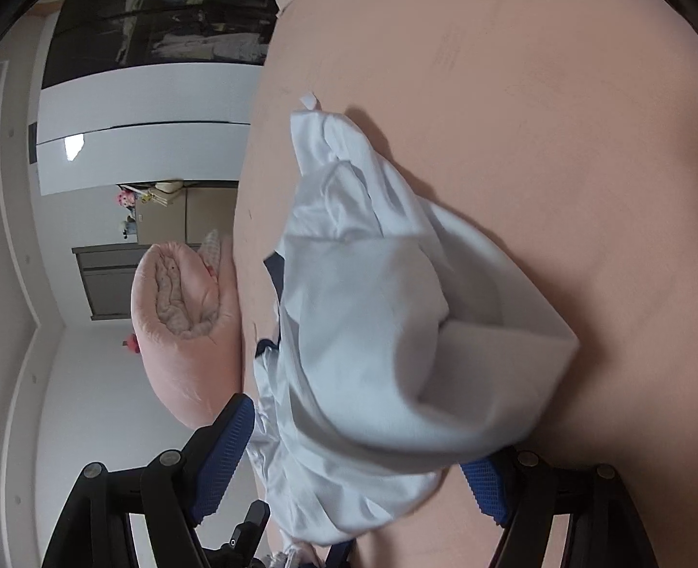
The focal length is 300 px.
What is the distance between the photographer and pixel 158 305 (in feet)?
3.17

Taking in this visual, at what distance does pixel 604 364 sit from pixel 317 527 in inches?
10.94

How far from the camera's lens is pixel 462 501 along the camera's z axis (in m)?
0.11

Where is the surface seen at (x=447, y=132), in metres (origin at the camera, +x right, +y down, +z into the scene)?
(0.043, -0.069, 0.117)

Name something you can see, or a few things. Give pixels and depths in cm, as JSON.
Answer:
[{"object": "rolled pink blanket", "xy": [183, 329], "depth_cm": 92.0}]

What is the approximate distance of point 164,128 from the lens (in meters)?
1.53

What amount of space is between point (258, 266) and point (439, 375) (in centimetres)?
58.7

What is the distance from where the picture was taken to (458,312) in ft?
0.33

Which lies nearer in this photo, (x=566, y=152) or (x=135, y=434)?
(x=566, y=152)

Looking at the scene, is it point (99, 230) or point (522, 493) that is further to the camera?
point (99, 230)

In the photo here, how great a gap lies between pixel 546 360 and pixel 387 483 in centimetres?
11.6

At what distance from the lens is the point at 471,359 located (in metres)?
0.08

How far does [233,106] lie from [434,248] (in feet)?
6.88

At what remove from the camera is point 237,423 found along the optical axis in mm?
92

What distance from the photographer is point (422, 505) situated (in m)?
0.13

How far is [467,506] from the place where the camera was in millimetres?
105

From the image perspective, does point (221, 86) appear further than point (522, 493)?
Yes

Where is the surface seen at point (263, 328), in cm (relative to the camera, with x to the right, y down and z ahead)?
(-16.5, 8.3, 55.6)
